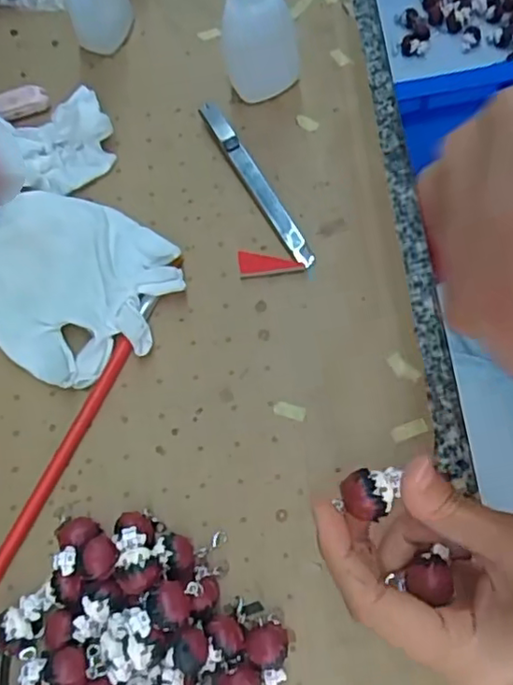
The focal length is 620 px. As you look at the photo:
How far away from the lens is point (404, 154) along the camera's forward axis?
39.4cm

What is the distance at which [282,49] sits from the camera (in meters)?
0.381

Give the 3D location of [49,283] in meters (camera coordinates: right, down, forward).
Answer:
(-0.116, -0.032, 0.365)

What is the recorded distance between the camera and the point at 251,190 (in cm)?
38.1

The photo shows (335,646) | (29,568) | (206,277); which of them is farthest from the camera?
(206,277)

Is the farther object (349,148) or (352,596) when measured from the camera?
(349,148)

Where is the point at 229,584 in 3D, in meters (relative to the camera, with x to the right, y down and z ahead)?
(-0.013, 0.121, 0.299)

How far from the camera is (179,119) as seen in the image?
40.9 cm

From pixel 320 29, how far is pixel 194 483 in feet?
1.014

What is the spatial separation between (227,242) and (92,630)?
219mm

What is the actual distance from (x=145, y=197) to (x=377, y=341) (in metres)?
0.168

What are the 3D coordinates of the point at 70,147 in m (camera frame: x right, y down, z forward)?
(-0.112, -0.117, 0.395)

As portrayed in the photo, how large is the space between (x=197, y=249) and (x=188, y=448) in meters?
0.120

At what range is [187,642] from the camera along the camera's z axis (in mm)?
265

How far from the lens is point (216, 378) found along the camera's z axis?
34.1cm

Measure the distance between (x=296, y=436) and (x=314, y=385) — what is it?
0.099 ft

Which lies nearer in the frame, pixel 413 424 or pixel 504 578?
pixel 504 578

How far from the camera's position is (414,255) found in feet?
1.199

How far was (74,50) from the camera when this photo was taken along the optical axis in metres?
0.446

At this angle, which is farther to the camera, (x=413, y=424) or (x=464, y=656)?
(x=413, y=424)

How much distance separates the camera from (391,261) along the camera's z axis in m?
0.363

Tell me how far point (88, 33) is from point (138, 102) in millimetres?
64

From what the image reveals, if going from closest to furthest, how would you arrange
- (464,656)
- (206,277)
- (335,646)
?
(464,656)
(335,646)
(206,277)
